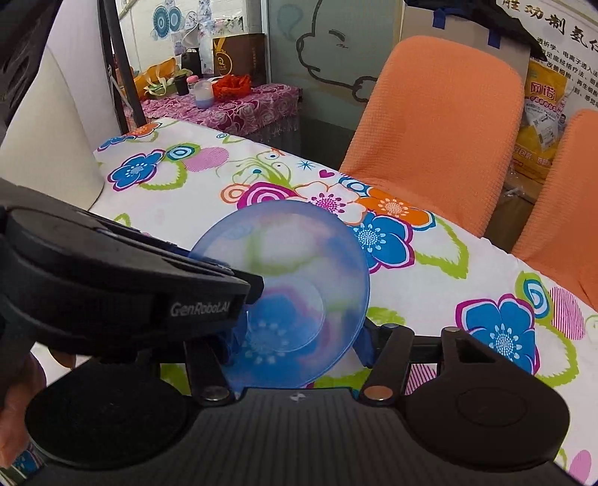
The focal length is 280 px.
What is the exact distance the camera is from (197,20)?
53.91 inches

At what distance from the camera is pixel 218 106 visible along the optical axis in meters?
1.124

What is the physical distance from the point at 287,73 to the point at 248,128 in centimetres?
46.2

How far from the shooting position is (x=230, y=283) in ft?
0.294

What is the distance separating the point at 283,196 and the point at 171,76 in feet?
5.801

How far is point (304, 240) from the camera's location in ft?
0.477

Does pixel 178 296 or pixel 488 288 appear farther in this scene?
pixel 488 288

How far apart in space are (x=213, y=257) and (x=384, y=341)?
0.093 meters

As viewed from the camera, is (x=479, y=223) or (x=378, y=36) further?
(x=378, y=36)

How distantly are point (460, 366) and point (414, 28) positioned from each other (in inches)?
38.42

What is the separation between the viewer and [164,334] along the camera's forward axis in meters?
0.063

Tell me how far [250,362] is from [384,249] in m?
0.133

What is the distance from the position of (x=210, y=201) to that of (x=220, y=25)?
1748 millimetres

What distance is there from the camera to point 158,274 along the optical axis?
0.058m

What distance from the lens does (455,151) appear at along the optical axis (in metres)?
0.523

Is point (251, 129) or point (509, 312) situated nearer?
point (509, 312)

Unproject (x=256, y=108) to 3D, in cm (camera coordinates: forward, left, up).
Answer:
(112.0, 19.1, 59.7)

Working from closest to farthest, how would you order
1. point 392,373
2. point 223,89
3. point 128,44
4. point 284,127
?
point 392,373
point 223,89
point 284,127
point 128,44

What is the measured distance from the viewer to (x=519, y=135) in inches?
25.23

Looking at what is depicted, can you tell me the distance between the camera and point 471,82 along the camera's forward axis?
439mm

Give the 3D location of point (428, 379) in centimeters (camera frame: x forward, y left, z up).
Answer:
(13.4, -7.3, -7.7)

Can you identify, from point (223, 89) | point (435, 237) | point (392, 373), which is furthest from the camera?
point (223, 89)

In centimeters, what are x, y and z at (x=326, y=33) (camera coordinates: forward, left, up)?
(102.6, -12.3, 98.3)
